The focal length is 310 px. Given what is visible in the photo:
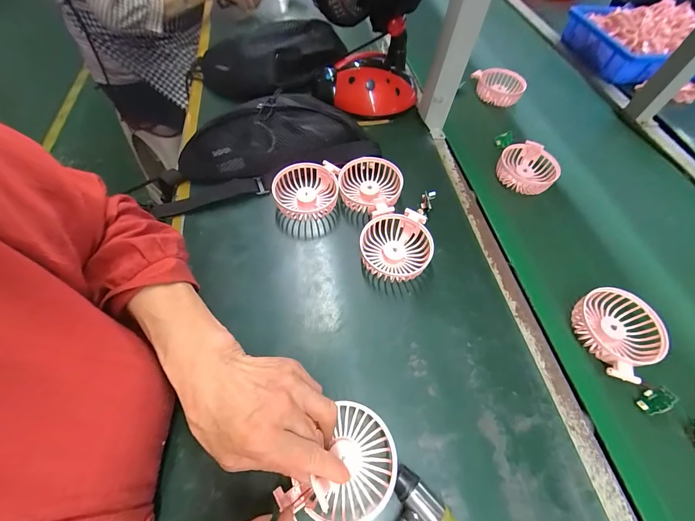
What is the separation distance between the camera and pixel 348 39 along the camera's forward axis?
1.899 feet

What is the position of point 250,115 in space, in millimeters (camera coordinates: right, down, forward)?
(-135, -203, 433)

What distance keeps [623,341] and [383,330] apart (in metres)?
0.28

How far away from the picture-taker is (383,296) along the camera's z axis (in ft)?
1.25

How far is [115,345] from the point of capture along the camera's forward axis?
0.777ft

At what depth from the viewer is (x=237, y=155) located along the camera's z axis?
17.89 inches

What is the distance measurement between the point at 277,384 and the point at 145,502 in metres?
0.14

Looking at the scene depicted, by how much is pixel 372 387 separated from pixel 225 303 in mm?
197

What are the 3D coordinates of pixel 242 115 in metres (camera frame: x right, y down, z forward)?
(-0.147, -0.203, 0.434)

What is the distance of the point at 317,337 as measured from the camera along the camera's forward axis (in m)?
0.35

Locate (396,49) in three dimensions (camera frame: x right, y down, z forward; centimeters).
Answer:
(8.4, -35.9, 52.5)

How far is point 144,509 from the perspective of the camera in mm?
236

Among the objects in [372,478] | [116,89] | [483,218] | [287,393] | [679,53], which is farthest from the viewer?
[116,89]

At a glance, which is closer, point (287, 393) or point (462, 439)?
point (287, 393)

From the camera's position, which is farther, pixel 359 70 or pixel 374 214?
pixel 359 70

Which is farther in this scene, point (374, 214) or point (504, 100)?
point (504, 100)

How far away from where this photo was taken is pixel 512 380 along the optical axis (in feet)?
1.08

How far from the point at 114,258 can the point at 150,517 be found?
21.6cm

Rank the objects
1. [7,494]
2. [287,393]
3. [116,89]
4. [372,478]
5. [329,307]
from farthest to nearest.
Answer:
[116,89]
[329,307]
[372,478]
[287,393]
[7,494]

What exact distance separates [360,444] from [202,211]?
0.36 metres

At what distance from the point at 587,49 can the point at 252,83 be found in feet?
2.47

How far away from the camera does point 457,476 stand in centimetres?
28.6

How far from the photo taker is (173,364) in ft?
0.81
